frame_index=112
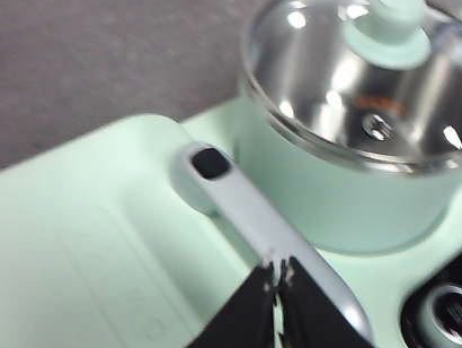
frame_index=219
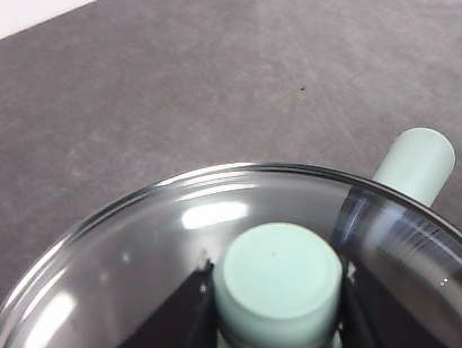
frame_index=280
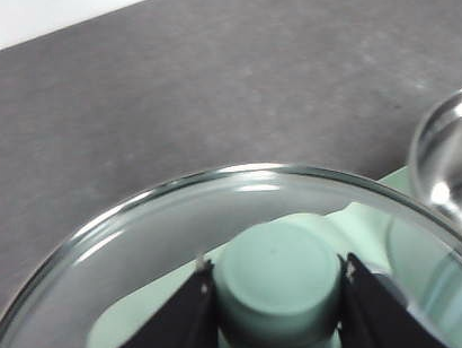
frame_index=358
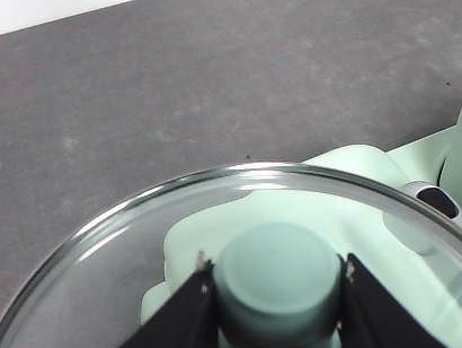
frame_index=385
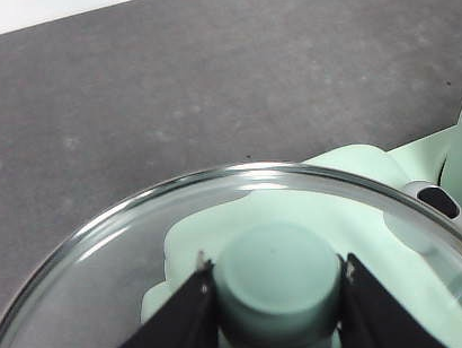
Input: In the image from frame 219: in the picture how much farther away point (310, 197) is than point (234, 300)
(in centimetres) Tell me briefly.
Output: by 7.6 cm
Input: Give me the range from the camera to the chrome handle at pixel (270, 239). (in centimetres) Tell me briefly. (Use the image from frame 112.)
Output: 24.0 cm, roughly.
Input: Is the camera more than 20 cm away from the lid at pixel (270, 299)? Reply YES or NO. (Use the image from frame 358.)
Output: NO
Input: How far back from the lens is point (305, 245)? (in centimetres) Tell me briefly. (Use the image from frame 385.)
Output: Estimated at 11.8 cm.
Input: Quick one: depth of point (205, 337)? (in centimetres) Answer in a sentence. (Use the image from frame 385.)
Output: That's 9.7 cm.
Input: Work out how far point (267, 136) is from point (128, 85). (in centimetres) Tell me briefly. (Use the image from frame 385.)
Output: About 15.9 cm.
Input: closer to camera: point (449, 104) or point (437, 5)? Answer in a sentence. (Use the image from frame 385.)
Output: The nearer one is point (449, 104).
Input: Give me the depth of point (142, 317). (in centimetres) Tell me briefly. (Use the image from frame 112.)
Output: 25.3 cm.
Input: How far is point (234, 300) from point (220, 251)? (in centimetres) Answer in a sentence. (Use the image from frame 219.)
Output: They're about 7.4 cm apart.
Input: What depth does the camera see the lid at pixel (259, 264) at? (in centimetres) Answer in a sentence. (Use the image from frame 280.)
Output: It's roughly 11.4 cm from the lens.
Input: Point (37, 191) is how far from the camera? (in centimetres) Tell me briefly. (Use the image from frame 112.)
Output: Approximately 29.5 cm.
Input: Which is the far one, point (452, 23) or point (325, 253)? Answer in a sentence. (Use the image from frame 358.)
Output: Point (452, 23) is the more distant one.
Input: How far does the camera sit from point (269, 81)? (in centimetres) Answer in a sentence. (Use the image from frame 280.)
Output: I'd say 51.4 cm.
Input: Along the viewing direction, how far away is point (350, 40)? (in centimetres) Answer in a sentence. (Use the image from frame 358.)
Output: It's 55.5 cm away.
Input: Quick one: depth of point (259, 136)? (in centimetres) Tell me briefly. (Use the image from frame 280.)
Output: Looks like 47.5 cm.
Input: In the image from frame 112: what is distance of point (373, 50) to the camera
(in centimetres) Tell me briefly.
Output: Maybe 26.7 cm.
